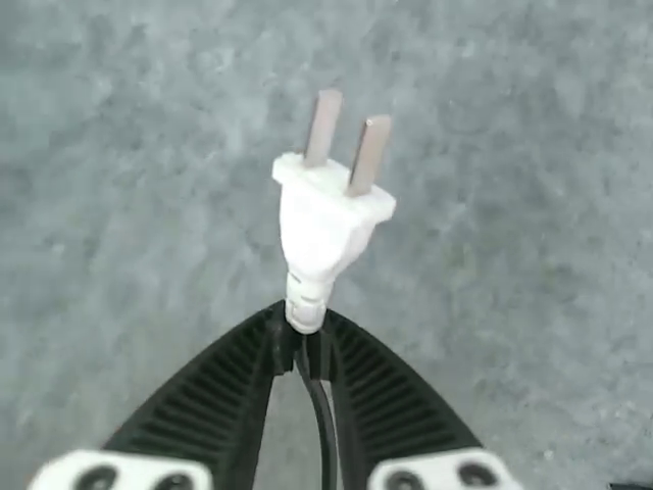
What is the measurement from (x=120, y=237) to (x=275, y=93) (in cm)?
8.6

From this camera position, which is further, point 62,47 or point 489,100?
point 489,100

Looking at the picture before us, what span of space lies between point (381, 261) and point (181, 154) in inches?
3.83

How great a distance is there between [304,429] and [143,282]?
100 millimetres

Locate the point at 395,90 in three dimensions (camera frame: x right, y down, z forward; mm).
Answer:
(25, -67, 198)

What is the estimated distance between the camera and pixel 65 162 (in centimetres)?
17.9

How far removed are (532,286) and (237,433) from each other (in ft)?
0.607

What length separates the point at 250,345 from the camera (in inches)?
4.29

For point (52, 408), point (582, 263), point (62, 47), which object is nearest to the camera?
point (62, 47)

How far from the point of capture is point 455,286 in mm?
220

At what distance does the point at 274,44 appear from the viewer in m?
0.185

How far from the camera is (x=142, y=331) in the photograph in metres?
0.196

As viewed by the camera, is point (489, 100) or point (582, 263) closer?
point (489, 100)

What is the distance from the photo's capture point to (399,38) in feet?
0.639

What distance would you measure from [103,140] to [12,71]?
39 mm

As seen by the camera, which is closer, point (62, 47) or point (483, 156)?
point (62, 47)

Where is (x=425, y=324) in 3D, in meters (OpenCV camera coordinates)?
(0.043, 0.038, 0.220)

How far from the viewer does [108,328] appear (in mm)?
193

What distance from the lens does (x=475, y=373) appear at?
232mm

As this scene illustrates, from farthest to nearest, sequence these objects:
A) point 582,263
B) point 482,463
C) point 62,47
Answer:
point 582,263
point 62,47
point 482,463

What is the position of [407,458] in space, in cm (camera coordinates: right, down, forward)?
(1.2, 3.6, 7.9)

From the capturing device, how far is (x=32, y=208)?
0.590 feet

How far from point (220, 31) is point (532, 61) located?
0.446ft
